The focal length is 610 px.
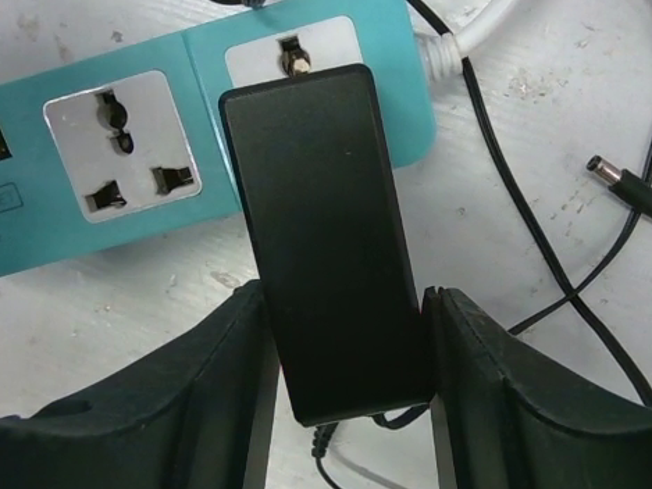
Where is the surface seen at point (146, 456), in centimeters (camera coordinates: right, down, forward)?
(-1.9, 2.2, 6.6)

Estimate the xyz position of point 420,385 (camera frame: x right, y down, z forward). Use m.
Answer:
(0.019, 0.028, 0.123)

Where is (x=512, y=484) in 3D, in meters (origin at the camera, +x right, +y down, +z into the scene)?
(0.024, 0.030, 0.076)

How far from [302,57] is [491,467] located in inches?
4.10

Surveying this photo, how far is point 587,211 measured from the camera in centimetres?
18.8

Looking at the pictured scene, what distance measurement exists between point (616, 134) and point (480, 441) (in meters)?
0.13

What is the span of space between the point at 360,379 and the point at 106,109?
0.313 feet

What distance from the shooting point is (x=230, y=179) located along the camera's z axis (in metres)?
0.16

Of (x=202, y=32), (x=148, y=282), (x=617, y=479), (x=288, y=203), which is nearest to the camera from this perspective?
(x=617, y=479)

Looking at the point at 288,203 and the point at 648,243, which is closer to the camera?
the point at 288,203

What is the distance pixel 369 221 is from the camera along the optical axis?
11.7cm

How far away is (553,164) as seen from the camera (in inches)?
7.42

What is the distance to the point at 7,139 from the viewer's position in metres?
0.16

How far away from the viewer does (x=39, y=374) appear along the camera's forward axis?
0.23 metres

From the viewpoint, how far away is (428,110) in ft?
0.49

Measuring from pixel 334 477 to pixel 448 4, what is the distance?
0.17m

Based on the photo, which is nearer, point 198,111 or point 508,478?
point 508,478

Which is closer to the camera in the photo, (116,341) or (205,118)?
(205,118)

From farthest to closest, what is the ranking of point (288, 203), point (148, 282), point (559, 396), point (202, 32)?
point (148, 282) → point (202, 32) → point (288, 203) → point (559, 396)

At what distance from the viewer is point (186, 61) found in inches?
6.00

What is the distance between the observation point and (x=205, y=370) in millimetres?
91

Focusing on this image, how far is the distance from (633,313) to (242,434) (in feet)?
0.45

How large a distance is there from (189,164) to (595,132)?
12.4 cm
